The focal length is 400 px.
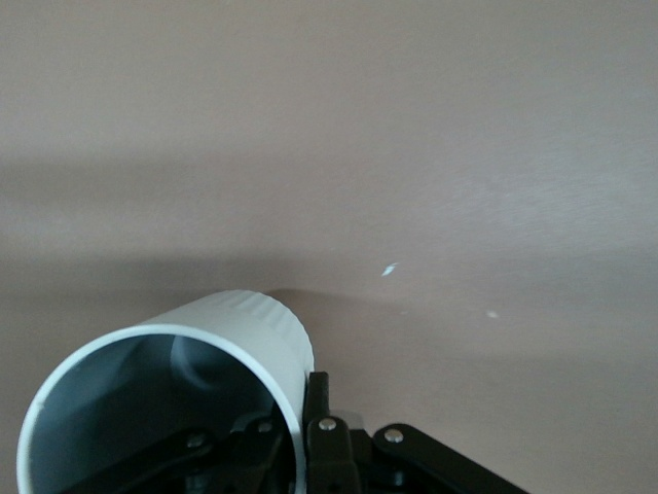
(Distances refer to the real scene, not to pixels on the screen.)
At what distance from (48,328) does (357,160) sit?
0.717 ft

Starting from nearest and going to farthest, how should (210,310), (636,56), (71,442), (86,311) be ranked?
(71,442)
(210,310)
(636,56)
(86,311)

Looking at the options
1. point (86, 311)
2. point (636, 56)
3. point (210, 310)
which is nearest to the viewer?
point (210, 310)

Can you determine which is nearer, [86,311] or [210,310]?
[210,310]

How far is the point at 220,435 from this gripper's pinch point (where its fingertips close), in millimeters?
61

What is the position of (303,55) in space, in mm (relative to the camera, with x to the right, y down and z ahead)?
(-16, -111, 228)

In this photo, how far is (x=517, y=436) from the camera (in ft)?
0.730

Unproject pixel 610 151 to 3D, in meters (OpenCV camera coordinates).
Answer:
(0.151, -0.053, 0.214)

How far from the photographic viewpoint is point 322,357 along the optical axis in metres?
0.232

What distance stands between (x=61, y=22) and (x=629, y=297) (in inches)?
14.51

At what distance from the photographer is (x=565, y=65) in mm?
215

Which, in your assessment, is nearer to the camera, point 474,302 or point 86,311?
point 474,302

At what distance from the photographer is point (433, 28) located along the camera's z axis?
0.221m

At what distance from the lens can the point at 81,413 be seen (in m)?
0.139

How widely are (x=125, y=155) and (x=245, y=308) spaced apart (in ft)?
0.439

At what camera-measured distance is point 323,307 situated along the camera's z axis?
23.1 centimetres

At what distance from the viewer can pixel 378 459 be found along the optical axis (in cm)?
10.7

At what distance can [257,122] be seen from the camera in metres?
0.232

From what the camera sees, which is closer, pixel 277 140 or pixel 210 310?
pixel 210 310

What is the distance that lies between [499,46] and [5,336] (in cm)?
34.5

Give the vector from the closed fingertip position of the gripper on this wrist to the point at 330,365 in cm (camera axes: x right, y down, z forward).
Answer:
(1.0, 0.8, 6.8)

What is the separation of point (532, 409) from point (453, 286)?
81mm

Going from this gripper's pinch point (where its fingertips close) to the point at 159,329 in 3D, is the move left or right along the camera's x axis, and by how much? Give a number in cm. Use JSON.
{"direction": "left", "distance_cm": 4.2}

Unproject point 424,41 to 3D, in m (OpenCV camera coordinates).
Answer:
(0.052, -0.116, 0.222)

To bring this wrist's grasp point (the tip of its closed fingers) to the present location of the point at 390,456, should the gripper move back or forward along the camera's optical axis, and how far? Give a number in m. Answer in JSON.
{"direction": "back", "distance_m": 0.061}

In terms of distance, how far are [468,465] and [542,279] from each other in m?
0.153

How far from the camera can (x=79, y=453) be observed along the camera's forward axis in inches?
5.41
